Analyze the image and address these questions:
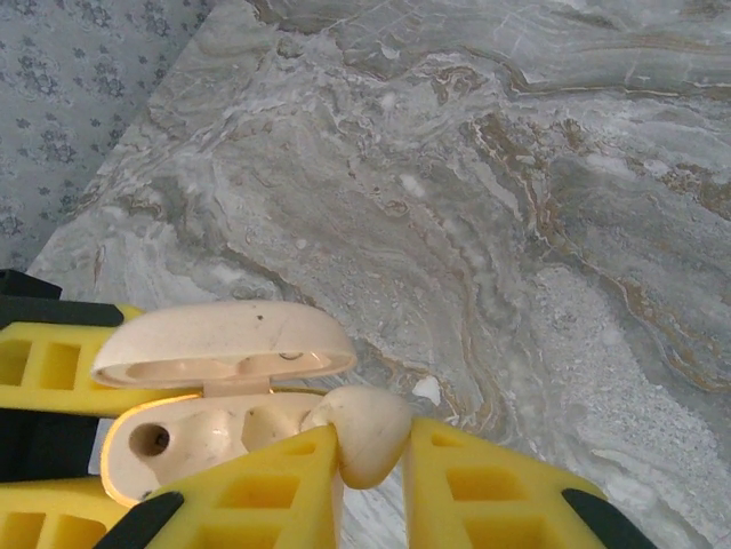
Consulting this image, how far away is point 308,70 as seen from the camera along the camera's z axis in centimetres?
51.3

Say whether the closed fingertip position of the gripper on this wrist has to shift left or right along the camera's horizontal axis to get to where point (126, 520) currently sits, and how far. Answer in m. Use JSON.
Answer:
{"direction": "left", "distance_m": 0.032}

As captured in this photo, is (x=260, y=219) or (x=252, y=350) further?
(x=260, y=219)

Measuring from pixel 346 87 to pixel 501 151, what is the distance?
0.195 m

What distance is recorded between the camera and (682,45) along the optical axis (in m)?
0.360

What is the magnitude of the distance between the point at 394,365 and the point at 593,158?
0.733ft

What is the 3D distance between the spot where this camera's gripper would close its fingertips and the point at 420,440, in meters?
0.017

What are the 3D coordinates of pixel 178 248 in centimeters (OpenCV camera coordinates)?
(-19.9, -2.6, 46.8)

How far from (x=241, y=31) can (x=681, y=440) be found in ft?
2.120

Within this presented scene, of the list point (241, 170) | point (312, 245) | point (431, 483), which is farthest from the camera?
point (241, 170)

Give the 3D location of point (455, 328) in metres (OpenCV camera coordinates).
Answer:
(0.065, 0.041, 0.331)

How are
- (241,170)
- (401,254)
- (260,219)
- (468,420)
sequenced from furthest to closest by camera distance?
(241,170) > (260,219) > (401,254) > (468,420)

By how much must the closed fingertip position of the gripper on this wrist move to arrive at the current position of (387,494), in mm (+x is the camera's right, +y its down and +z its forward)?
(13, 114, 207)

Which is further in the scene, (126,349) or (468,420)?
(468,420)

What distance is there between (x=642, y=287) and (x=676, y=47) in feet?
0.704

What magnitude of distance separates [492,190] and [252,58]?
375 millimetres

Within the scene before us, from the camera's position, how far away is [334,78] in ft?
1.611

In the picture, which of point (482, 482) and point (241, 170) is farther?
point (241, 170)

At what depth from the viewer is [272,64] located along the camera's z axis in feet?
1.775

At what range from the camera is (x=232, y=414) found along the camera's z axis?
94 millimetres

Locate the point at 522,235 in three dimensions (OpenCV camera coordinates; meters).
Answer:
(0.119, -0.030, 0.342)

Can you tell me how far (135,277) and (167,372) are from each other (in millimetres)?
439

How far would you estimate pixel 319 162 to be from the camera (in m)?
0.447

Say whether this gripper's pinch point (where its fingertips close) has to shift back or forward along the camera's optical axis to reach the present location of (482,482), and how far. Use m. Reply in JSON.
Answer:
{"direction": "back", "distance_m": 0.022}

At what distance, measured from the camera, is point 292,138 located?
474 millimetres

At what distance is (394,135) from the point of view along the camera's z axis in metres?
0.427

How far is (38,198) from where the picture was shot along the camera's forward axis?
1.883 ft
